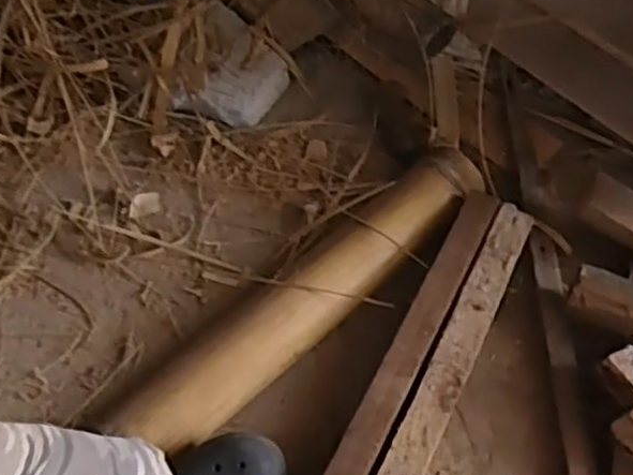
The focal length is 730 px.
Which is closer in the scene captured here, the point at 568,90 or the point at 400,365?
the point at 400,365

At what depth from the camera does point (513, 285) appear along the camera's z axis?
853mm

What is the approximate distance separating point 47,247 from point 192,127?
0.795ft

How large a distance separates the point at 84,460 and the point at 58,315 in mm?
470

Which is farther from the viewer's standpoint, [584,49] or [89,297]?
[584,49]

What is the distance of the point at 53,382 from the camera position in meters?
0.814

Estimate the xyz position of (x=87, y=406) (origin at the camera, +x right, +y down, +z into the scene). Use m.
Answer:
(-0.245, 0.182, 0.802)

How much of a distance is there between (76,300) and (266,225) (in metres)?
0.237

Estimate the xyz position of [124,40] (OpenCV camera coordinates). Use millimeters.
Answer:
(-245, -254, 968)

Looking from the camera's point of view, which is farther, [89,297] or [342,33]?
[342,33]

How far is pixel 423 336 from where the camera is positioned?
0.776 meters

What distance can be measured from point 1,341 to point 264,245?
0.311 metres

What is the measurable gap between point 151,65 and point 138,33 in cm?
4.4

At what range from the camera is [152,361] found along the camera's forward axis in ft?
2.711

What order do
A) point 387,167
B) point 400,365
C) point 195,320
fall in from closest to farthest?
1. point 400,365
2. point 195,320
3. point 387,167

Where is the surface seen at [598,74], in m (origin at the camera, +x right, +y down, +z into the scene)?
(0.399, -0.231, 1.000)

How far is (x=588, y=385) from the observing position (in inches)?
30.51

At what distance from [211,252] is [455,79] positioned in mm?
405

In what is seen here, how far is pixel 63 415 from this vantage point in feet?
2.610

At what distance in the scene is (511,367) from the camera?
2.653ft

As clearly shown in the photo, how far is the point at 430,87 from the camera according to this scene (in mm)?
974

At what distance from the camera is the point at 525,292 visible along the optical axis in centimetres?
84.7

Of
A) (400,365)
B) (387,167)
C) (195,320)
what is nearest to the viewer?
(400,365)
